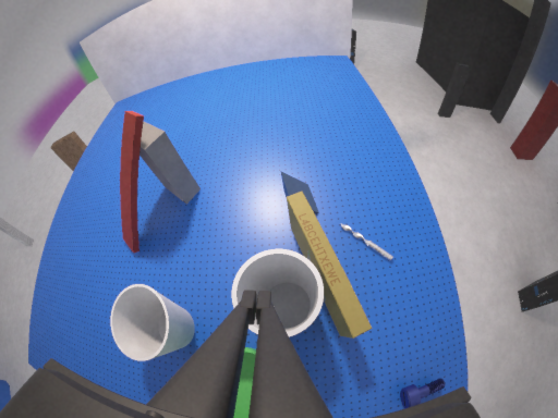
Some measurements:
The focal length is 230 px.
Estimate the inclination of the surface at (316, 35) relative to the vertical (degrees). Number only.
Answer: 0
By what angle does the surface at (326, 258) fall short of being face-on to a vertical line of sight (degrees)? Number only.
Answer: 0
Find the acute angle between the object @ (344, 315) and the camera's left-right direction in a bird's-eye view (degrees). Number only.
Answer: 69
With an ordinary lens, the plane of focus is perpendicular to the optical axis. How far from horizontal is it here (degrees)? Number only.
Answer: 31
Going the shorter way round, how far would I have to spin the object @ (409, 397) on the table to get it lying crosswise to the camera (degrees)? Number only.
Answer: 7
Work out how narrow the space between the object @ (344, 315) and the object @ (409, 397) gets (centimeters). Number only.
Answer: 10
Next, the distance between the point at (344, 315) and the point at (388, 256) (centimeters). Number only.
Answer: 13
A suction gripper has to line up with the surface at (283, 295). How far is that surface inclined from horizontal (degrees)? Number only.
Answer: 0
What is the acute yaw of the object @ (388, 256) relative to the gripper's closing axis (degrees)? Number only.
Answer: 40
